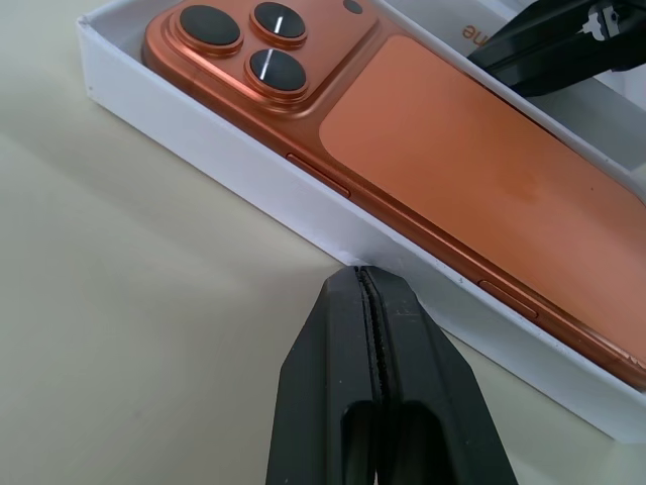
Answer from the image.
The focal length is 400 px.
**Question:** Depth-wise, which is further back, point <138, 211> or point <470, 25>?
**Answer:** point <470, 25>

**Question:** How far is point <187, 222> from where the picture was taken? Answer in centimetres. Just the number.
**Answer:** 9.7

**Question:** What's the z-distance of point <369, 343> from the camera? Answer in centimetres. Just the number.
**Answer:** 6.5

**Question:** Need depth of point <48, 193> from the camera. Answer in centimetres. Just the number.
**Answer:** 8.7

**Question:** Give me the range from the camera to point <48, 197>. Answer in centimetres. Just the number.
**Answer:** 8.7

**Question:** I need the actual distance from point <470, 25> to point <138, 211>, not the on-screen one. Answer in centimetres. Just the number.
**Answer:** 15.7

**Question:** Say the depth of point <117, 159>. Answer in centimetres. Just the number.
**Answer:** 9.7

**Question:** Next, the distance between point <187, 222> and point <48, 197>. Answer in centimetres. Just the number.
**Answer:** 3.0

